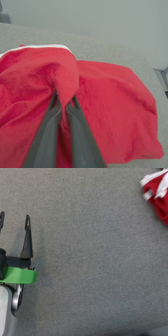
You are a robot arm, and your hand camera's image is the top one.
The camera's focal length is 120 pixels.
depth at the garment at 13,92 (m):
0.127
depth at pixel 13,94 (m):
0.127
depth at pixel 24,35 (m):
0.248
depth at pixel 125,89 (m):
0.215
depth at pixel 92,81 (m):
0.201
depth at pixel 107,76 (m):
0.217
